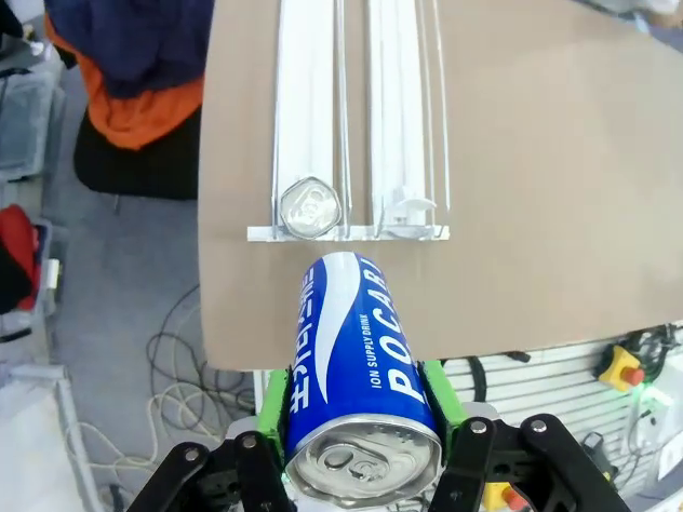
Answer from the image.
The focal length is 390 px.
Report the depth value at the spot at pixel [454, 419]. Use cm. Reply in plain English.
The camera's distance to the spot at pixel [454, 419] comes out to 10.7cm.
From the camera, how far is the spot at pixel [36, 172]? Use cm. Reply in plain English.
The estimated depth of the spot at pixel [36, 172] from the camera is 108.8cm.
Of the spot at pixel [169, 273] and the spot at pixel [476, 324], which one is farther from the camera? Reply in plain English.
As for the spot at pixel [476, 324] and the spot at pixel [169, 273], the farther away is the spot at pixel [169, 273].
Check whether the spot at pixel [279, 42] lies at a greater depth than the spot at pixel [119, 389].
no
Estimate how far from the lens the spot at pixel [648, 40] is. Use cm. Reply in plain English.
By my estimate, the spot at pixel [648, 40] is 54.1cm from the camera.
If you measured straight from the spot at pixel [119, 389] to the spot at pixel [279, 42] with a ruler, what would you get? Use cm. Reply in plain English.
The distance separating the spot at pixel [119, 389] and the spot at pixel [279, 42] is roughly 138.6cm.
